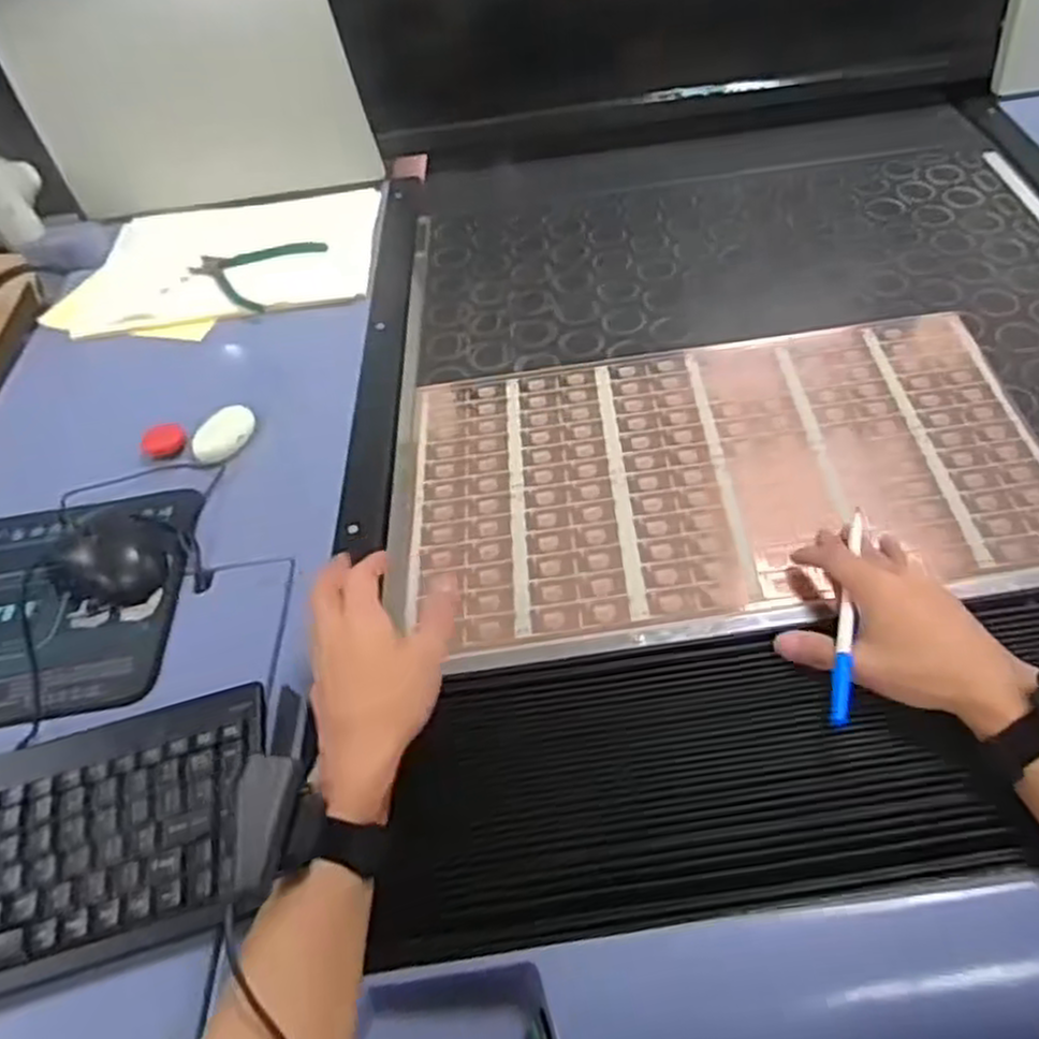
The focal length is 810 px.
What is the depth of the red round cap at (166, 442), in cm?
77.4
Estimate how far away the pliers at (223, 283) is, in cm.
90.8
